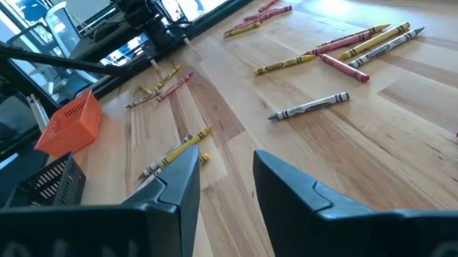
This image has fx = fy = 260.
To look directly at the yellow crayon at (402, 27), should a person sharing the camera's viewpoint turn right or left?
right

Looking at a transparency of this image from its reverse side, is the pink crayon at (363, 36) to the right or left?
left

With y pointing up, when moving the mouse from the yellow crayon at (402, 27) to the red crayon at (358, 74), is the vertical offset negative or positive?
negative

